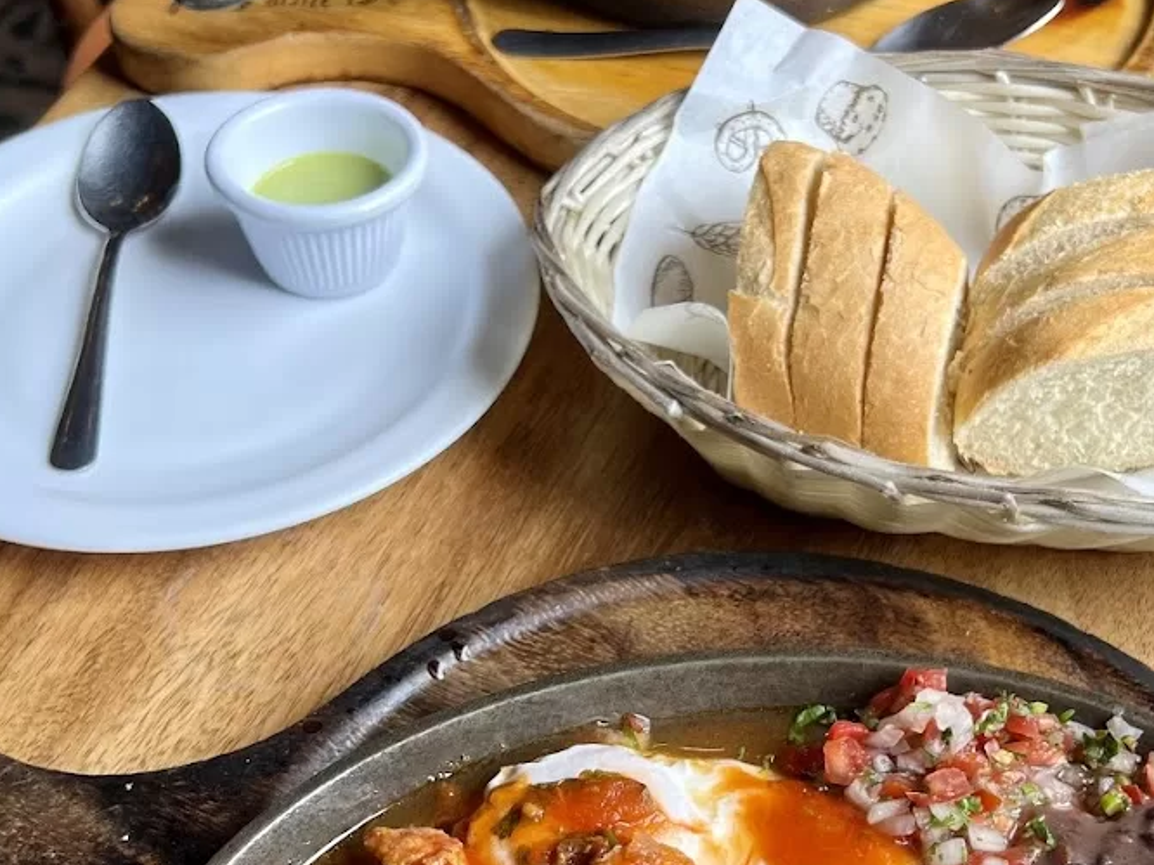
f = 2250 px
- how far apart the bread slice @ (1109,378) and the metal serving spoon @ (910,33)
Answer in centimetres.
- Roughly 19 centimetres.
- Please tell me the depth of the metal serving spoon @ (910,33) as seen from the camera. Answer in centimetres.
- Roughly 70 centimetres.
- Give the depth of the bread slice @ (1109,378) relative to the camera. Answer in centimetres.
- Roughly 56 centimetres.
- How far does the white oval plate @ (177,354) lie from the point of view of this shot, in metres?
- Roughly 0.62 metres.
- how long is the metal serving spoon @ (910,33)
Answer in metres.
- Roughly 0.18 metres.
